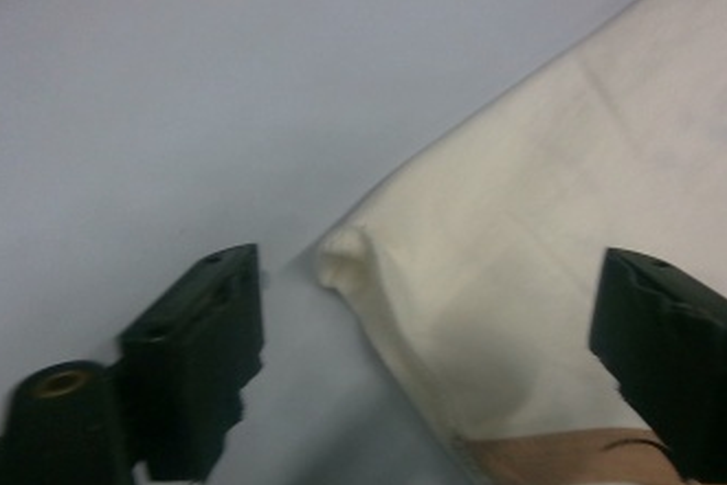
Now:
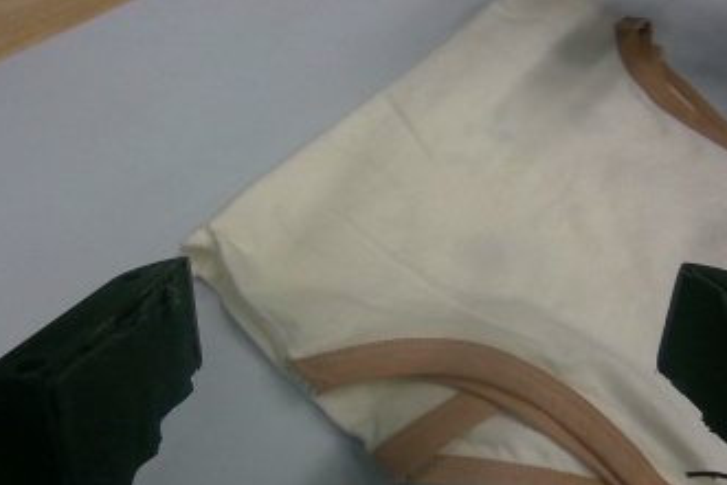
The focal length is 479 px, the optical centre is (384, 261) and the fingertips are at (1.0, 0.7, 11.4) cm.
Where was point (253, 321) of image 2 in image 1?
[412, 371]
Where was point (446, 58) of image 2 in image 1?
[658, 15]
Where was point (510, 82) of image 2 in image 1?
out of view
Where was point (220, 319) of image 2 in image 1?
[355, 347]
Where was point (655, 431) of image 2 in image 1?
out of view
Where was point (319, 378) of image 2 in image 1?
[507, 476]
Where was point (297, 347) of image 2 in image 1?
[474, 423]
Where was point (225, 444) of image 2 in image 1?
out of view
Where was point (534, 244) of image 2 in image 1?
out of view
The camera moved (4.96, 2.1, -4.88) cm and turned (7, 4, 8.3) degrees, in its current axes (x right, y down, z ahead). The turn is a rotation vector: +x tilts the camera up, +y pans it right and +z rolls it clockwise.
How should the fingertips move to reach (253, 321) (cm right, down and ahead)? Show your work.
Match in image 1: (412, 371)
Lens distortion: small
With the camera's turn undone = (412, 371) rotated by (-7, -4, -8.3) degrees = (399, 431)
Shift in x = 399 - 253 = 146 px
Pixels from centre = 399 - 384 = 15 px
Depth = (focal length * move right - pixels from centre * move ahead) / shift = (479 * 4.96 - 15 * (-4.88)) / 146 = (2375.84 - (-73.2)) / 146 = 2449.04 / 146 = 16.8 cm
Right of the camera = (x - centre x) * depth / focal length = (253 - 384) * 16.8 / 479 = -4.6 cm
Down from the camera = (y - centre y) * depth / focal length = (321 - 261) * 16.8 / 479 = 2.1 cm
From the fingertips = (right, down, depth) - fingertips = (-4.6, 2.1, 16.8) - (1.0, 0.7, 11.4) = (-5.6, 1.4, 5.4) cm
Between the fingers? no
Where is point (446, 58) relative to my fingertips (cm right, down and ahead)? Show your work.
Match in image 1: (658, 15)
Lens distortion: small
With the camera's turn undone = (658, 15) rotated by (-7, -4, -8.3) degrees = (571, 61)
Shift in x = 571 - 446 = 125 px
Pixels from centre = 571 - 384 = 187 px
Depth = (focal length * move right - pixels from centre * move ahead) / shift = (479 * 4.96 - 187 * (-4.88)) / 125 = (2375.84 - (-912.56)) / 125 = 3288.4 / 125 = 26.3 cm
Right of the camera ≈ 3.4 cm
Down from the camera ≈ -11.3 cm
From the fingertips = (right, down, depth) - fingertips = (3.4, -11.3, 26.3) - (1.0, 0.7, 11.4) = (2.4, -12.0, 14.9) cm
Between the fingers? no
